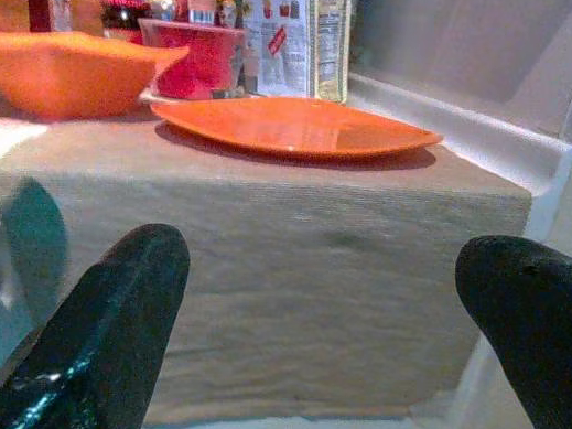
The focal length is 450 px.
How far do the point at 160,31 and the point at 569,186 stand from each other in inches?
16.56

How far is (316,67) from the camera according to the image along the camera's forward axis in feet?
1.842

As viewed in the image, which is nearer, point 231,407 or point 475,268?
point 475,268

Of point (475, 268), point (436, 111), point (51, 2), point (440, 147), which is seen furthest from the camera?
point (51, 2)

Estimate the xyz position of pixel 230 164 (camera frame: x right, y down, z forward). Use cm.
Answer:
(-3.4, -3.1, 27.8)

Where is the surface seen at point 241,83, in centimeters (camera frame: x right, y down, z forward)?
(-6.3, -19.1, 64.5)

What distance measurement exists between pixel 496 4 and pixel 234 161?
0.890ft

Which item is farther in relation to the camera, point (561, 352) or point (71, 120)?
point (71, 120)

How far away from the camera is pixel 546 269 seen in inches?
2.95

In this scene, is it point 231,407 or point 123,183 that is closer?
point 123,183

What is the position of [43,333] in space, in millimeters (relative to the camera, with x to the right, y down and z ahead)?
(-33, 16, 61)

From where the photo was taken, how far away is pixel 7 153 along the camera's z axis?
10.15 inches

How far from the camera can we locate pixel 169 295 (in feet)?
0.287

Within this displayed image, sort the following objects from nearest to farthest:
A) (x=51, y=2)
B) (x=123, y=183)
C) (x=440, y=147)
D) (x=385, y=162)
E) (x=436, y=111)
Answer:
(x=123, y=183) → (x=385, y=162) → (x=440, y=147) → (x=436, y=111) → (x=51, y=2)

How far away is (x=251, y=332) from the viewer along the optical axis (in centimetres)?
30.7

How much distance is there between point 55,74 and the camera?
314mm

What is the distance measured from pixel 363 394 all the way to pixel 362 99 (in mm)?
437

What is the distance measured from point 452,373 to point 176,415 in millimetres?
217

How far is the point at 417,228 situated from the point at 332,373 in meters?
0.132

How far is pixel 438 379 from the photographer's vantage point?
347 mm

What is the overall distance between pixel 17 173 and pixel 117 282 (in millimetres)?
210

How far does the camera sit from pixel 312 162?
0.295 meters

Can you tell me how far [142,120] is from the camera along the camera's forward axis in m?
0.371
